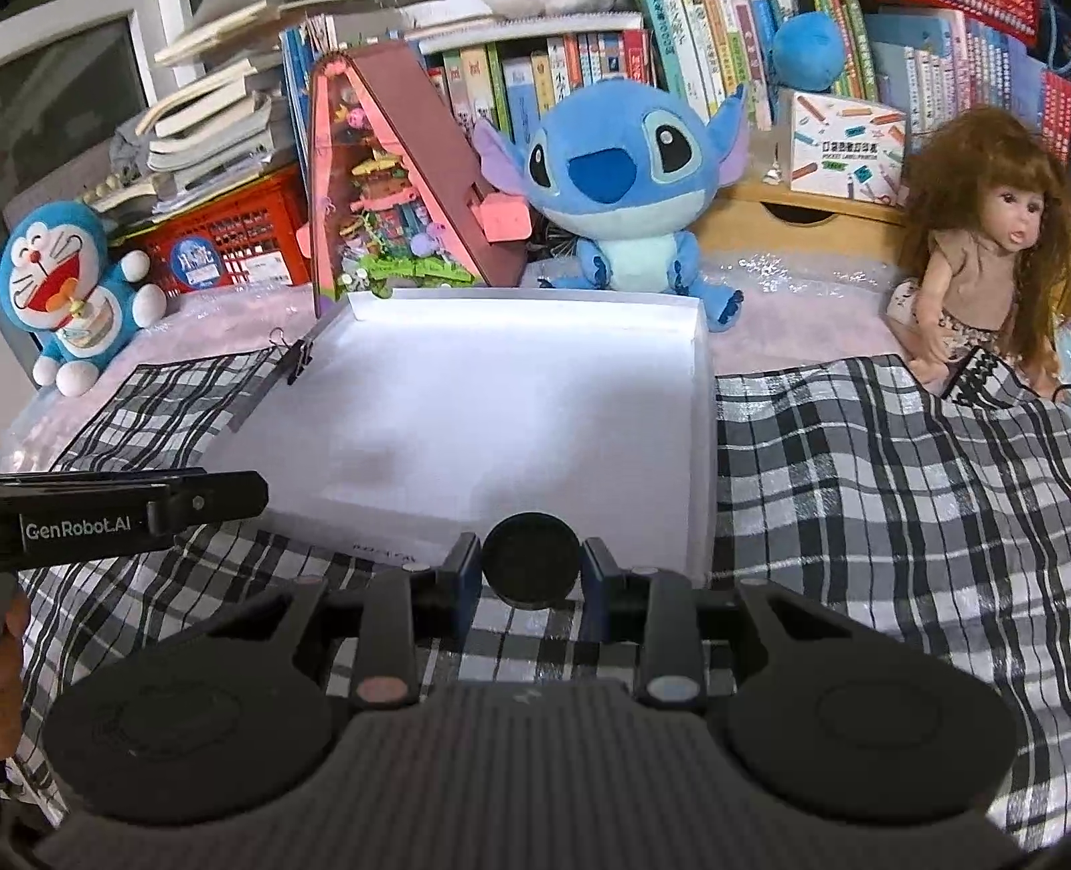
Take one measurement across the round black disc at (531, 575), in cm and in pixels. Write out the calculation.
Physical span ≈ 2.9 cm
Opposite edges: (531, 512), (531, 610)
Span in the image = 610 - 512 = 98 px
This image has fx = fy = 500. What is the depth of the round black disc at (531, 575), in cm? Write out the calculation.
Distance = focal length × physical span / span in the image = 500 × 2.9 / 98 = 14.8 cm
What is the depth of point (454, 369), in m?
0.351
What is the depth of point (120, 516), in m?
0.108
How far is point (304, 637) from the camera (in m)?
0.067
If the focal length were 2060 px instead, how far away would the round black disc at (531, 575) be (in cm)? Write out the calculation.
Distance = focal length × physical span / span in the image = 2060 × 2.9 / 98 = 61.0 cm
